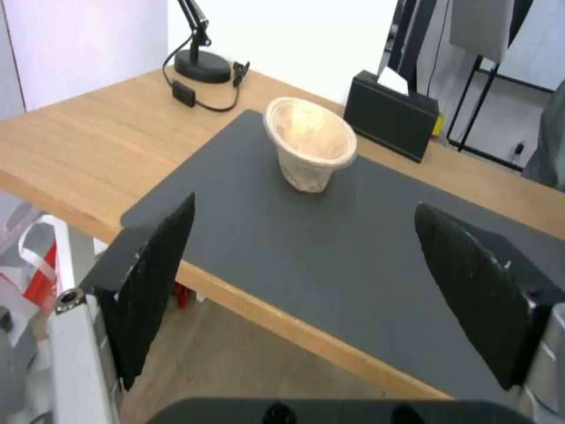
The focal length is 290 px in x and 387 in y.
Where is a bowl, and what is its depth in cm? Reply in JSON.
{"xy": [310, 141], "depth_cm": 51.4}
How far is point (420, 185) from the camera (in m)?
0.570
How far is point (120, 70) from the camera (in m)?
0.880
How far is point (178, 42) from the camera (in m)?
0.940
